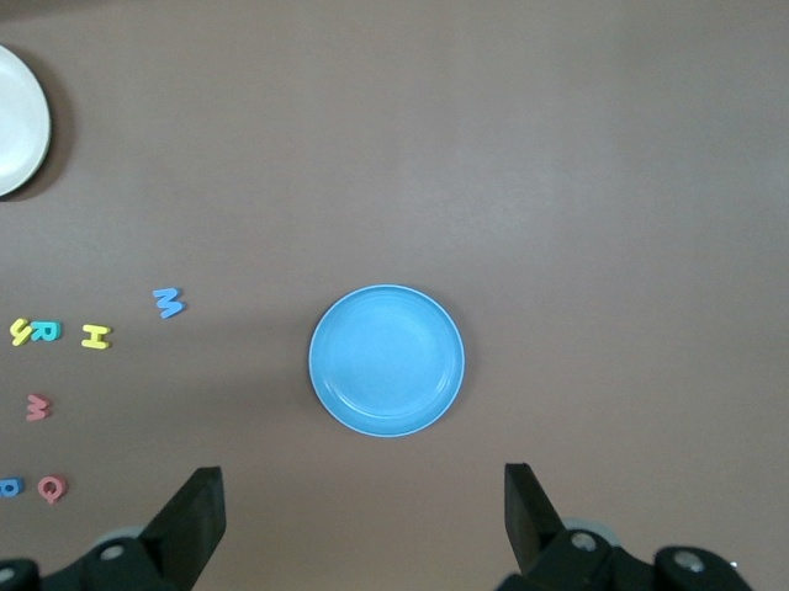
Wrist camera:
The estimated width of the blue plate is 20 cm.
